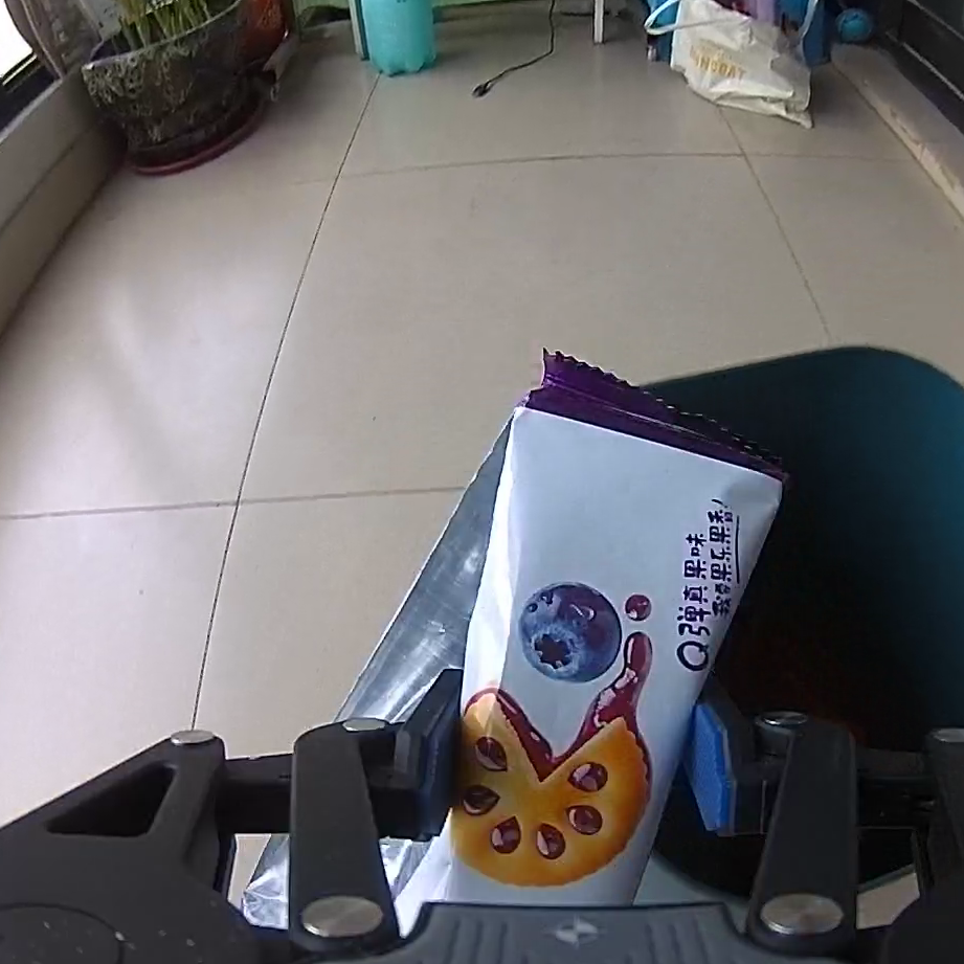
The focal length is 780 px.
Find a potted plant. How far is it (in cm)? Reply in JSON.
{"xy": [171, 82], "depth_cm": 96.3}
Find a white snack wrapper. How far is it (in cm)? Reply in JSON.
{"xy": [624, 544], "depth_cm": 12.8}
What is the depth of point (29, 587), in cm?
60.3
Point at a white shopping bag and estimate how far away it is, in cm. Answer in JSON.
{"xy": [735, 59], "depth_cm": 105.2}
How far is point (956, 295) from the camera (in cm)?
83.4
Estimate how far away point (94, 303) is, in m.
0.871
